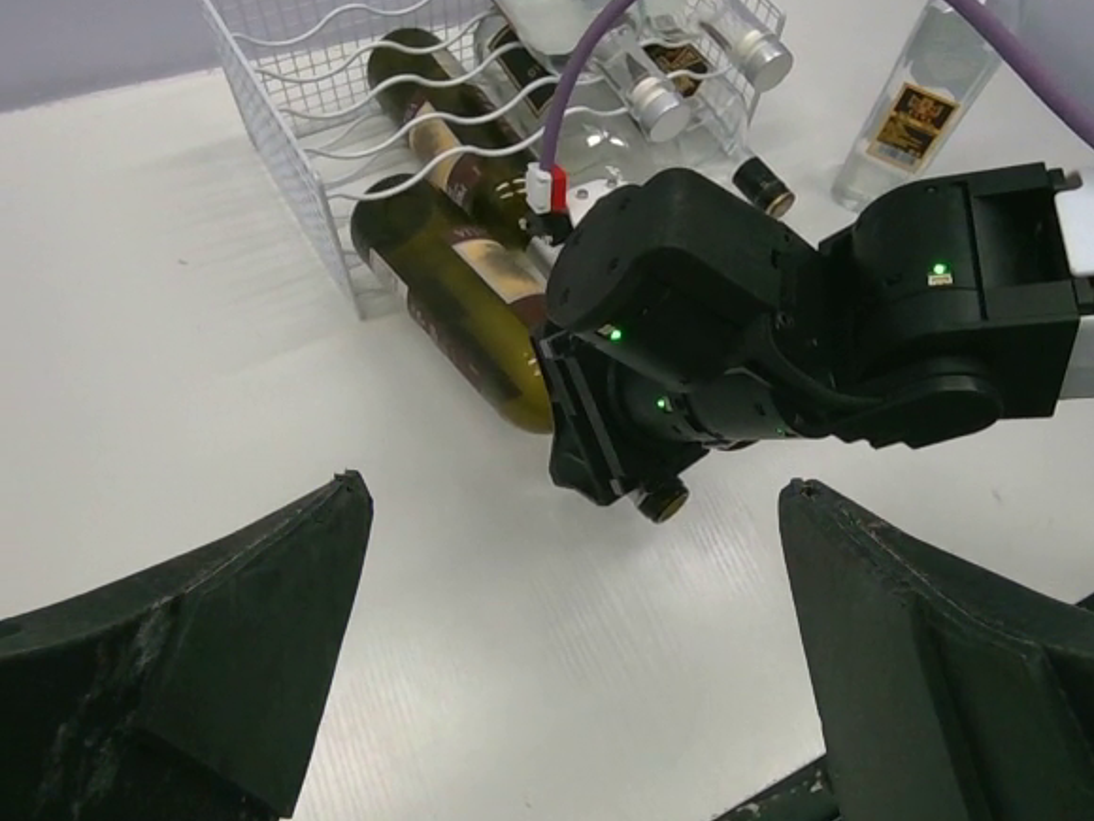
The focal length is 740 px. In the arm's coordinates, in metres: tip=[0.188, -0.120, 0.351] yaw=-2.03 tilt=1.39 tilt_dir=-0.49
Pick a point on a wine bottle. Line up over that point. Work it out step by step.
Wine bottle: at (472, 295)
Spot straight below the gripper: (524, 705)
Error right in the image ≈ -0.046 m
Error up in the image ≈ 0.222 m
Image right, in the arm's axes = (cos(yaw), sin(yaw)) = (cos(-2.03), sin(-2.03)) = (-0.443, -0.896)
Image up, in the arm's axes = (-sin(yaw), cos(yaw)) = (0.896, -0.443)
Move = error right * image right + error up * image up = -0.046 * (-0.443, -0.896) + 0.222 * (0.896, -0.443) = (0.219, -0.057) m
Target = tip + move = (0.188, -0.120) + (0.219, -0.057) = (0.407, -0.177) m
Length of the move = sqrt(0.219^2 + (-0.057)^2) = 0.226 m
Already lined up (within 0.02 m)? 0.226 >= 0.02, so no
